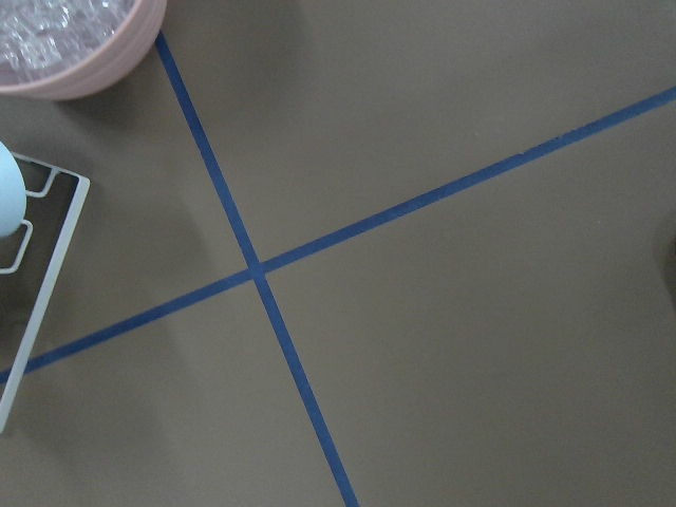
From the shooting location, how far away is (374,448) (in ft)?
1.289

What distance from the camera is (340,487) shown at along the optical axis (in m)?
0.392

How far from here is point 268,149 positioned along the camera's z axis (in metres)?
0.405

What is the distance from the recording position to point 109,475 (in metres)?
0.398

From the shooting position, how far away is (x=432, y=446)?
0.392 metres

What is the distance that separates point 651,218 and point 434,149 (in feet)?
0.595

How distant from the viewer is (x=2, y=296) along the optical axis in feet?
1.325

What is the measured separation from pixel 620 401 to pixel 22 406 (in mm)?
483

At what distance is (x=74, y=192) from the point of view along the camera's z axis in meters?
0.402

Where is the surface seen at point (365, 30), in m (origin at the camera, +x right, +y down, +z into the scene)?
(0.023, -0.187, 0.407)

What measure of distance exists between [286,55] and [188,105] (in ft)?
0.300

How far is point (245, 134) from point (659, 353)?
0.377m

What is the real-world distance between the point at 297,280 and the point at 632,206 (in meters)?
0.276

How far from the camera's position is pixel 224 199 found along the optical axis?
0.405 meters

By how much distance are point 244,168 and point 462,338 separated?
0.225 m

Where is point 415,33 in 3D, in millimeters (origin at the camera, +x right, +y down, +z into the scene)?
(64, -184, 405)

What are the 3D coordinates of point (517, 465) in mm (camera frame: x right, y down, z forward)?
(141, 166, 389)

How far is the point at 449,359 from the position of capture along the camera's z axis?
394 mm
